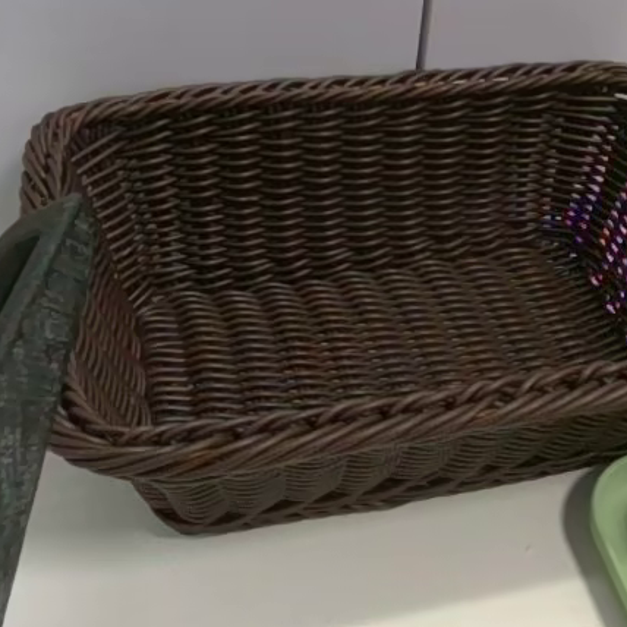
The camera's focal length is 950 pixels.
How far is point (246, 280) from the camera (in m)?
0.468
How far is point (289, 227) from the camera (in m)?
0.463
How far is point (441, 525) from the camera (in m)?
0.383
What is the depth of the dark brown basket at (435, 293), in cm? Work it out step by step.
Physical size ≈ 18.8 cm
Opposite edges: (395, 75), (448, 492)
Size in the image = √((448 − 395)² + (492 − 75)²) = 420 px
Distance = focal length × physical size ÷ size in the image = 950 × 18.8 ÷ 420 = 42.5 cm
